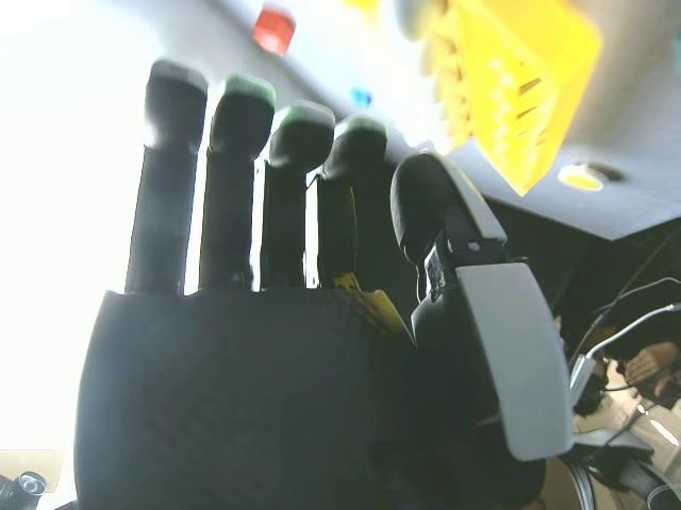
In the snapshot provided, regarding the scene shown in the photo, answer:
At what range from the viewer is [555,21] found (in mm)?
190
